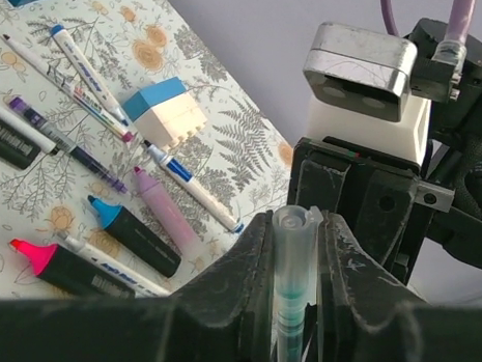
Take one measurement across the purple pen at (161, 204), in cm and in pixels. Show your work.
Physical size ~ 10.5 cm
Opposite edges: (136, 167), (197, 256)
Size in the image = sqrt((197 - 136)**2 + (256 - 167)**2) = 108 px
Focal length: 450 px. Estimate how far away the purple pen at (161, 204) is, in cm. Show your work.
Depth = focal length * physical size / size in the image = 450 * 10.5 / 108 = 43.8 cm
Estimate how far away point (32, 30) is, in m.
0.40
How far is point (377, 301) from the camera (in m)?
0.07
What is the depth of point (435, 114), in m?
0.26
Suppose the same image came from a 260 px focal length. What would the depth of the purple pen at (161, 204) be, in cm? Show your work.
Depth = focal length * physical size / size in the image = 260 * 10.5 / 108 = 25.3 cm
